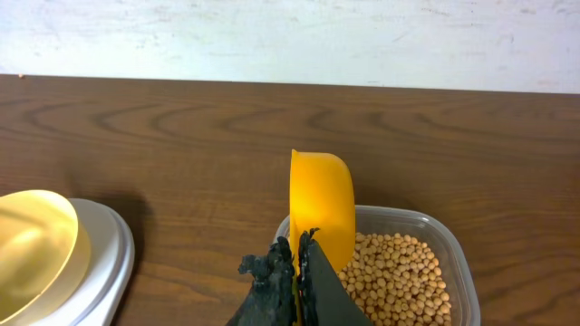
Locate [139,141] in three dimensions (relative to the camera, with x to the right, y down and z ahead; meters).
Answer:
(-0.212, -0.028, 0.421)

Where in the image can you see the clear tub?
(461, 271)

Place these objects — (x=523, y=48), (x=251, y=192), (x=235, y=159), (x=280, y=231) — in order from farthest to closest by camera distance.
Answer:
1. (x=523, y=48)
2. (x=235, y=159)
3. (x=251, y=192)
4. (x=280, y=231)

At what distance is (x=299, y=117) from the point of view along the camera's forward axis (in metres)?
0.46

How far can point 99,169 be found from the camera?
390 millimetres

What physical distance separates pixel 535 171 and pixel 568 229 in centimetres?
8.7

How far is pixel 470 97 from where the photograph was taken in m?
0.50

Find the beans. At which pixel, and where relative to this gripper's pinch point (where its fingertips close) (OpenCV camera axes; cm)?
(398, 277), offset (9.8, 6.8, 16.3)

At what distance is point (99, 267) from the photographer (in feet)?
0.89

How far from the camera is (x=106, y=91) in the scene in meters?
0.49

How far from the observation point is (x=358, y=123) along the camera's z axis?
45.2cm

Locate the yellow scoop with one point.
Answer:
[323,208]

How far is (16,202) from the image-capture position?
0.26 meters

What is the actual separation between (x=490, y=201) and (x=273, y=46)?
1.225ft

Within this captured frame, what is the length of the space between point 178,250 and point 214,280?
5.5 cm

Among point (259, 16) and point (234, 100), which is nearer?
point (259, 16)

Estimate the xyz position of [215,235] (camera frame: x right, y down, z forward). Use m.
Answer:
(-0.081, 0.084, 0.333)

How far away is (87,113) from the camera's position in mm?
456

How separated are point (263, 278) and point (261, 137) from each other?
1.193 feet
